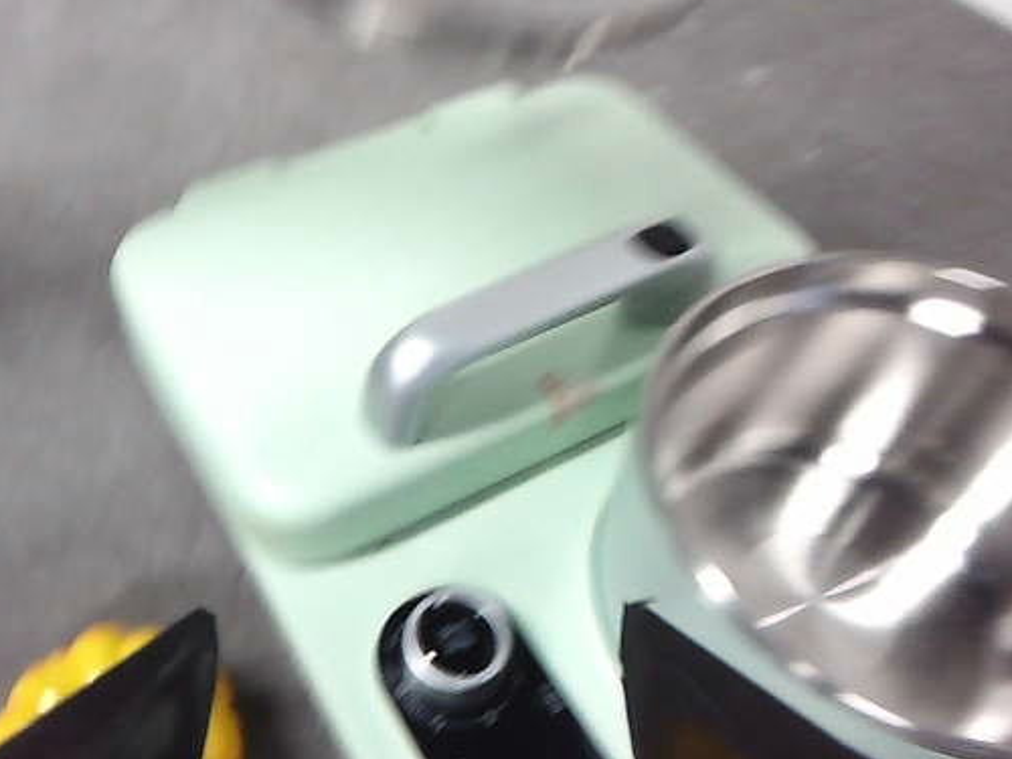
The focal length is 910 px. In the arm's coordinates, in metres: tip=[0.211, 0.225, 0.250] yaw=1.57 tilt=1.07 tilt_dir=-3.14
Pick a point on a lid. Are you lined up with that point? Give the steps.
Lid: at (264, 294)
Spot straight below the gripper: below the image
Gap right in the image ≈ -0.059 m
Gap up in the image ≈ 0.206 m
Image right, in the arm's axes = (cos(yaw), sin(yaw)) = (cos(1.57), sin(1.57)) = (0.001, 1.000)
Image up, in the arm's axes = (-sin(yaw), cos(yaw)) = (-1.000, 0.001)
Move = gap right · image right + gap up · image up = -0.059 · (0.001, 1.000) + 0.206 · (-1.000, 0.001) = (-0.206, -0.059) m
Target = tip + move = (0.211, 0.225) + (-0.206, -0.059) = (0.005, 0.166) m
Length of the move = √((-0.206)² + (-0.059)²) = 0.214 m
Lined up (within 0.02 m)? 0.214 ≥ 0.02, so no
